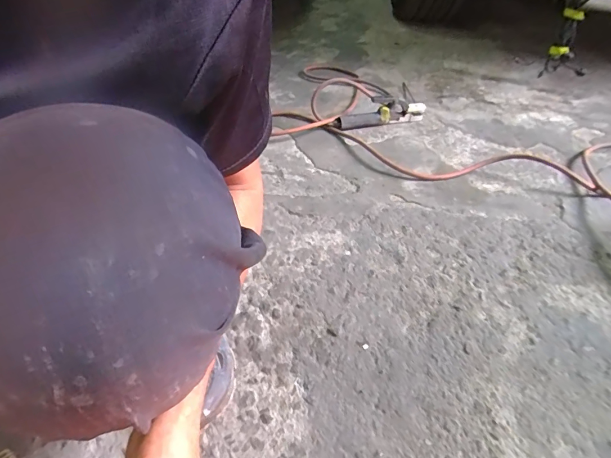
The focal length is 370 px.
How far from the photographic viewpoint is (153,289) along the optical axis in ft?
0.399

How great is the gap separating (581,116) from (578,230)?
0.518m

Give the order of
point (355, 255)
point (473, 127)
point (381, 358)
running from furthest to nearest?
point (473, 127) → point (355, 255) → point (381, 358)

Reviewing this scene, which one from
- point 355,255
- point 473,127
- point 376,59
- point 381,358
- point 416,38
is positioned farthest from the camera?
point 416,38

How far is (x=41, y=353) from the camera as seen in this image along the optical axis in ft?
0.350

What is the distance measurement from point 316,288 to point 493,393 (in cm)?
25.8

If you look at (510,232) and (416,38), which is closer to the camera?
(510,232)

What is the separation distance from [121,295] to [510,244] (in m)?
0.653

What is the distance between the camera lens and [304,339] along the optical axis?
0.509 m

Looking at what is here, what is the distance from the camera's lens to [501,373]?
0.484 m

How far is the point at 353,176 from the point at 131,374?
2.266ft

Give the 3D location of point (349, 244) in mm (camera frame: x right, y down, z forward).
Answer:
(71, 25, 618)

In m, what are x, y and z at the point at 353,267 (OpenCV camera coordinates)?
(0.074, 0.060, 0.585)

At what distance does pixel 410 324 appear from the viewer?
1.736 feet

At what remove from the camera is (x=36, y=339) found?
0.105 meters

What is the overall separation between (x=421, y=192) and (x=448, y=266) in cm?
18.7

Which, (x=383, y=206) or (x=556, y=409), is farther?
(x=383, y=206)

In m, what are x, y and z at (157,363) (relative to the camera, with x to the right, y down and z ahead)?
(-0.049, 0.045, 0.123)

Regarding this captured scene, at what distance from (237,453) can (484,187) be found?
2.120 ft

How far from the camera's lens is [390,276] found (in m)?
0.577

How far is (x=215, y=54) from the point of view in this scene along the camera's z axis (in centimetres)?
21.7

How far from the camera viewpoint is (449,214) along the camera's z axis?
0.679 metres

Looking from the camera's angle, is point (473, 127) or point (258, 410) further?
point (473, 127)
